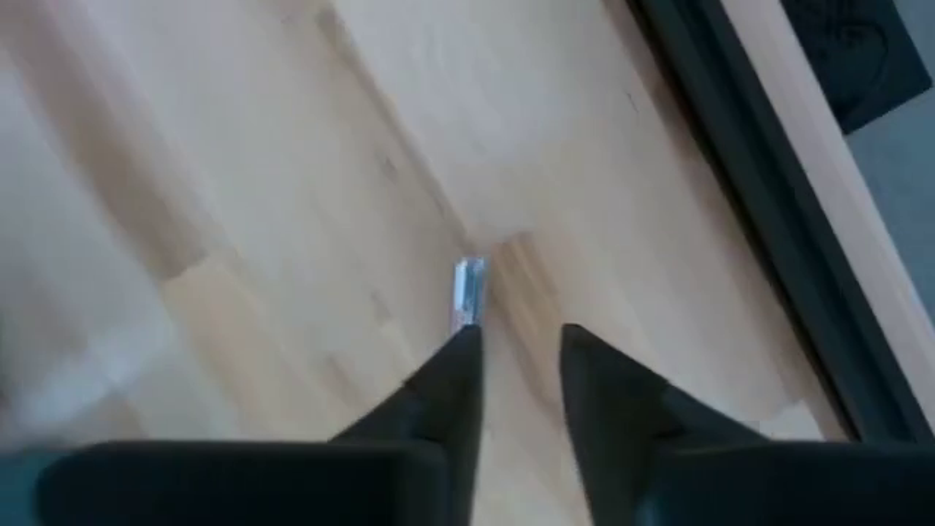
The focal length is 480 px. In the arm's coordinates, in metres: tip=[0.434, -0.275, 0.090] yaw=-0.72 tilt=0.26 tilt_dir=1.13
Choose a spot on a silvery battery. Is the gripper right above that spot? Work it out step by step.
Silvery battery: pixel (468, 290)
Spot straight below the gripper: (514, 290)
Gap right in the image ≈ -0.018 m
Gap up in the image ≈ 0.000 m
Image right, in the arm's axes = (cos(yaw), sin(yaw)) = (cos(-0.72), sin(-0.72)) = (0.752, -0.659)
Image up, in the arm's axes = (-sin(yaw), cos(yaw)) = (0.659, 0.752)
Move = gap right * image right + gap up * image up = -0.018 * (0.752, -0.659) + 0.000 * (0.659, 0.752) = (-0.014, 0.012) m
Target = tip + move = (0.434, -0.275) + (-0.014, 0.012) = (0.420, -0.263) m
Distance to move = sqrt((-0.014)^2 + 0.012^2) = 0.018 m
Lined up (within 0.02 m)? 0.018 < 0.02, so yes
